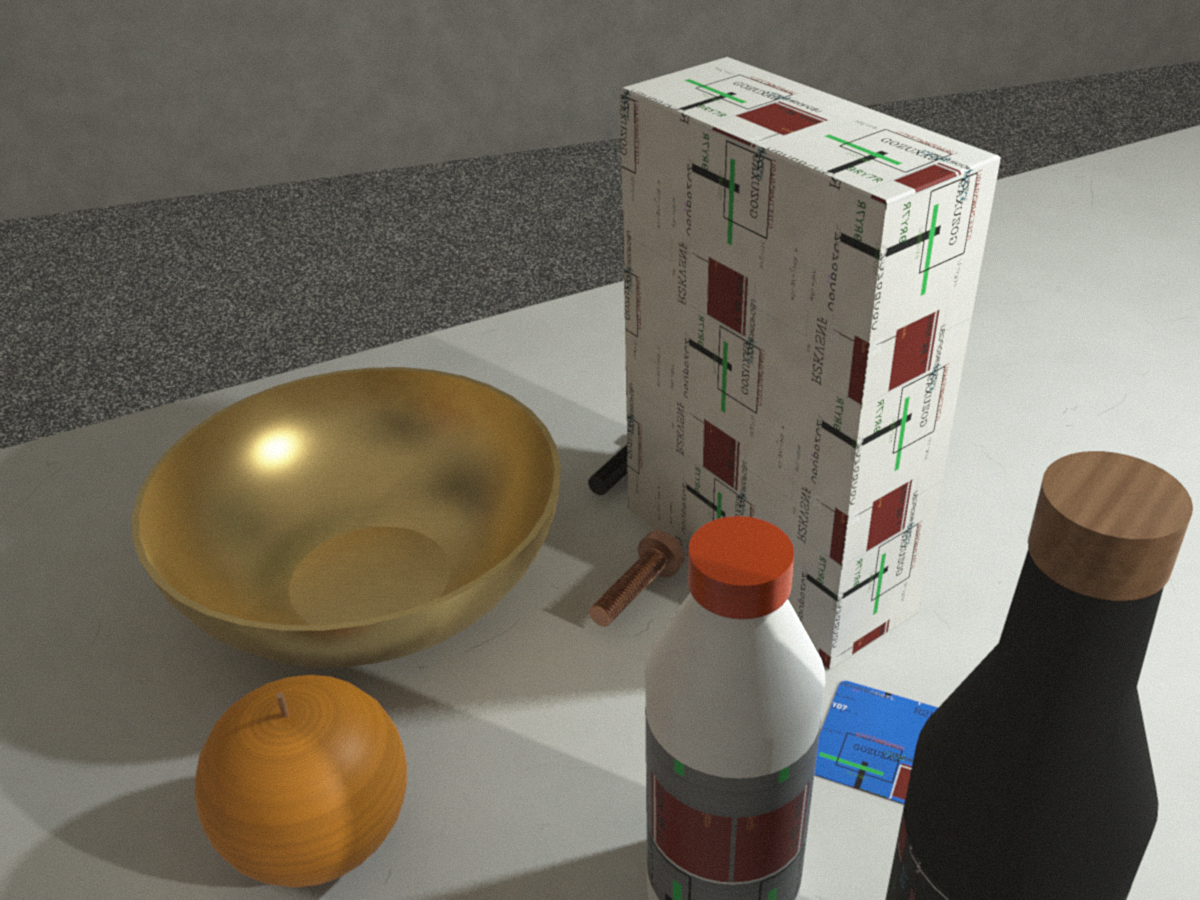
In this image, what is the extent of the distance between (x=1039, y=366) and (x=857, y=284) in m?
0.34

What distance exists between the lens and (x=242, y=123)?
2525 mm

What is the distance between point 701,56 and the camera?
2.71m

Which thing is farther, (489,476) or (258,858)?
(489,476)

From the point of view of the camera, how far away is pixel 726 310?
1.582 ft

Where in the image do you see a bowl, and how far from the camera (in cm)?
(349, 514), 60.9 cm

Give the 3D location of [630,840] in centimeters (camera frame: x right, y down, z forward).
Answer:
(1.2, 15.0, 45.4)

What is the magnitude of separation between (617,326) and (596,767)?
1.155ft

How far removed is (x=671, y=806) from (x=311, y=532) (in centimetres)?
28.7

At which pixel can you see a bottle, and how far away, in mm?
(731, 724), 345 mm

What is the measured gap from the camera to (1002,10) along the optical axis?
2845 millimetres

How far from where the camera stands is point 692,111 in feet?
1.51

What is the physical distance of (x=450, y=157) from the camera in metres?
2.69

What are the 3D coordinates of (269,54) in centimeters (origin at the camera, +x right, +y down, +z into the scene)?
(-68.6, -82.1, 246.0)

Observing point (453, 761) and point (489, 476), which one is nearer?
point (453, 761)

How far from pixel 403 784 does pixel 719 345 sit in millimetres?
215

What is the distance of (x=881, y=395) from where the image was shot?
0.44 m

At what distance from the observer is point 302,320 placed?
2129 millimetres

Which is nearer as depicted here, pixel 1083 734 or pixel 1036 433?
pixel 1083 734
